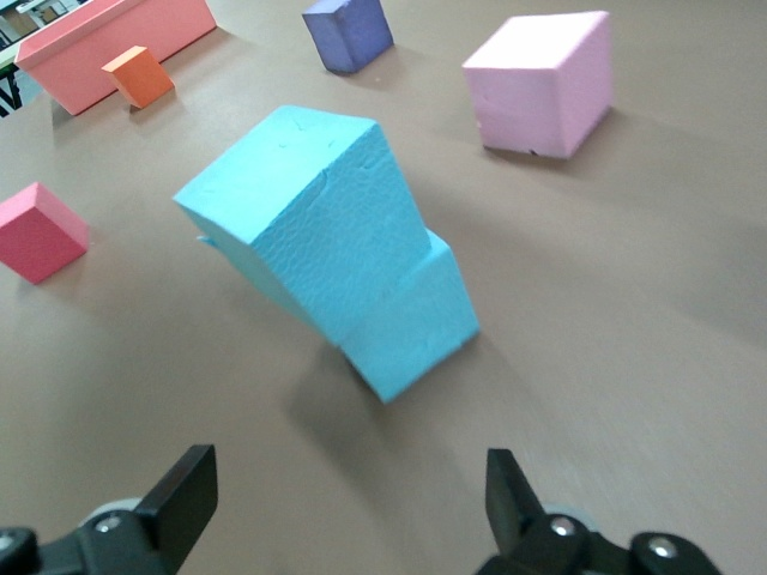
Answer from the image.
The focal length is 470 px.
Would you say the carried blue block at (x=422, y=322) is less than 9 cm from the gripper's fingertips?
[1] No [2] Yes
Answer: 2
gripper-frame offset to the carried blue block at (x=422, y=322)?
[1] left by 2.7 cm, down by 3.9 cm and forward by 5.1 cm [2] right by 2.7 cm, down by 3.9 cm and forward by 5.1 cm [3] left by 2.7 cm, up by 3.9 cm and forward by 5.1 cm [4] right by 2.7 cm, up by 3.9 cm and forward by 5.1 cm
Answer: 4
